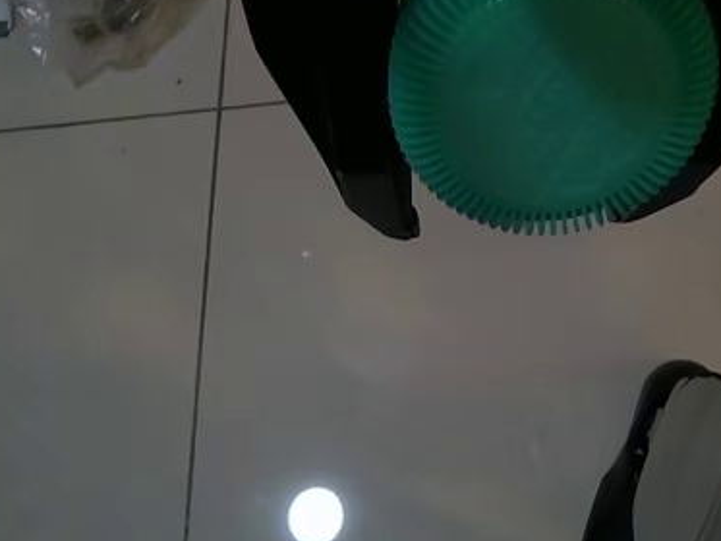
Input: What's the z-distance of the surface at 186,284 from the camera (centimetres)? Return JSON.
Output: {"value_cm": 61.9}
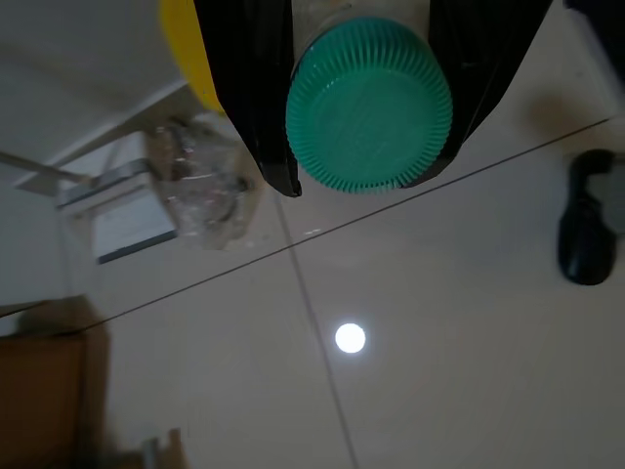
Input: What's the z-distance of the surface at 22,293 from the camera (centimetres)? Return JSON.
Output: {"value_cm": 90.1}
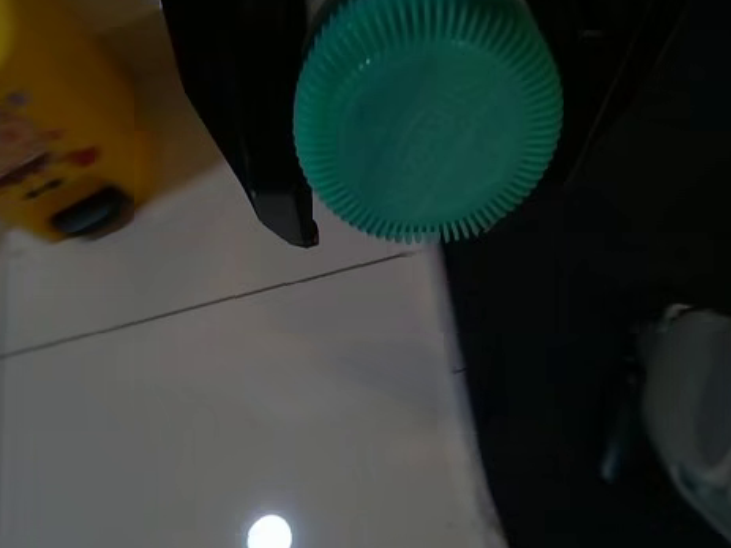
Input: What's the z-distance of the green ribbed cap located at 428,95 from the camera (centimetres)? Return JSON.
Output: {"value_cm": 6.6}
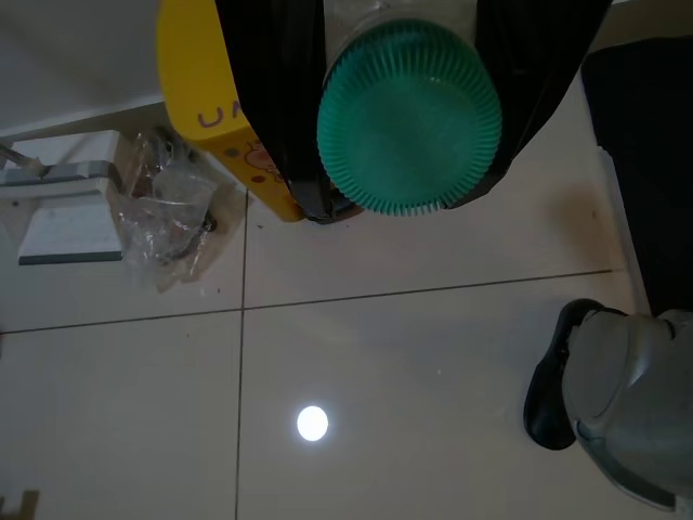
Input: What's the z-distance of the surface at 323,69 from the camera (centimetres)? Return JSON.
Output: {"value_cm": 6.8}
